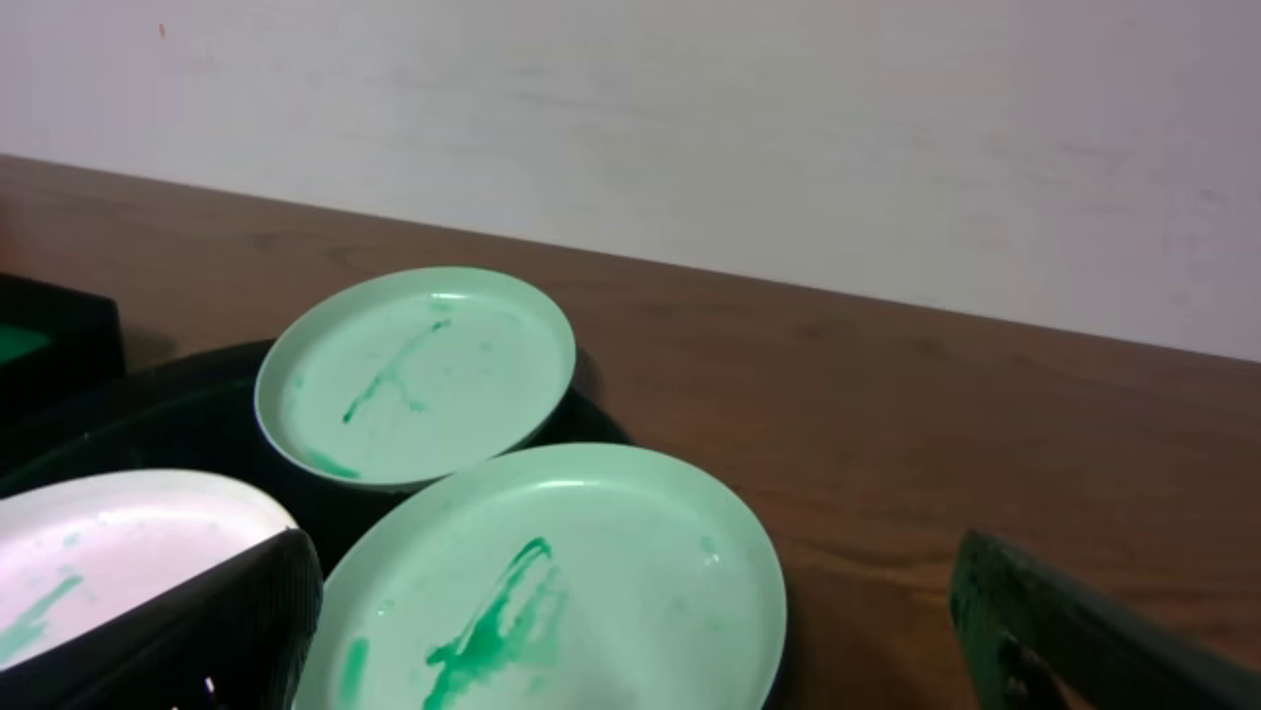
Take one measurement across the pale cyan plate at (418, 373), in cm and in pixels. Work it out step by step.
Real span ≈ 18.0 cm
Edges: (266, 434), (562, 315)
Apparent span = √((562 - 266)² + (434 - 315)²) = 319 px
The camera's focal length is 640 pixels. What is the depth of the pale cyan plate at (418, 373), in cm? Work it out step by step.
Depth = focal length × real span / apparent span = 640 × 18.0 / 319 = 36.1 cm
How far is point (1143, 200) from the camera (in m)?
0.479
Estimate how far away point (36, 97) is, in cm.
75.0
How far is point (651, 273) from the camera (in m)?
0.598
